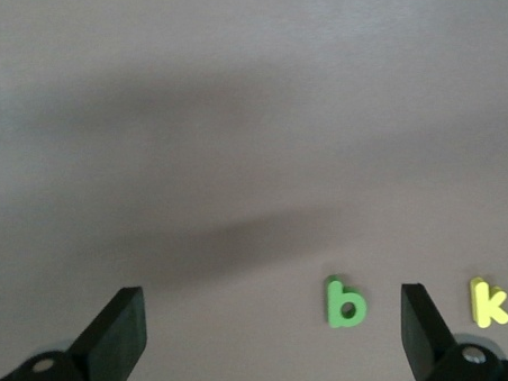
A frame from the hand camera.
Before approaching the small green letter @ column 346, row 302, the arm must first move 1.6 inches right and 2.5 inches down.
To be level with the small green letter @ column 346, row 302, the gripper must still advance 4.4 inches.
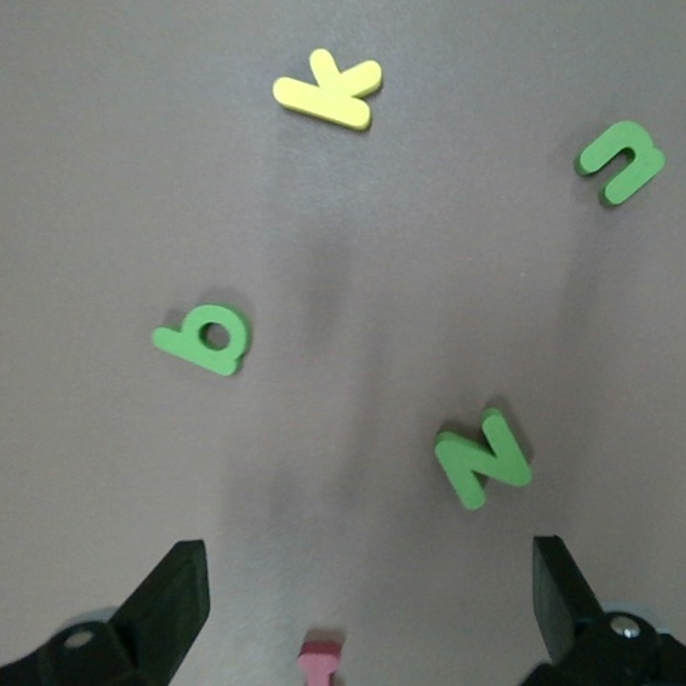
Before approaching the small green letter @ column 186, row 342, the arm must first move 2.8 inches left and 2.2 inches up.
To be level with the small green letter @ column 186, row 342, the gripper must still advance 1.8 inches.
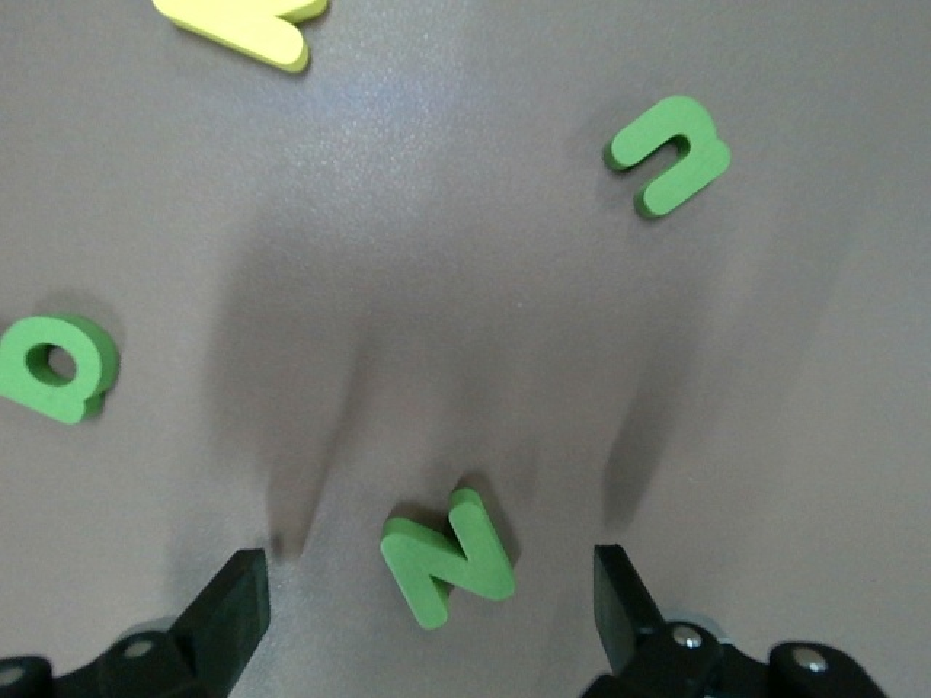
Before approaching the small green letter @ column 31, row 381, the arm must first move 3.8 inches left and 2.2 inches up.
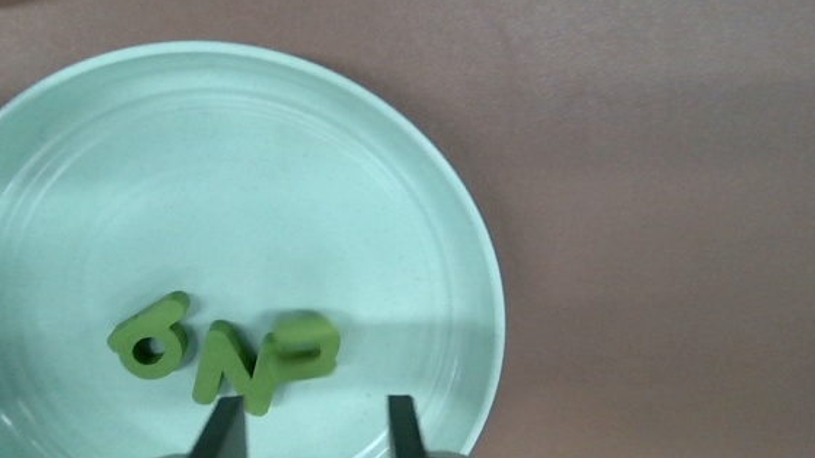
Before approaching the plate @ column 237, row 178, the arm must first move 1.2 inches left and 2.7 inches up.
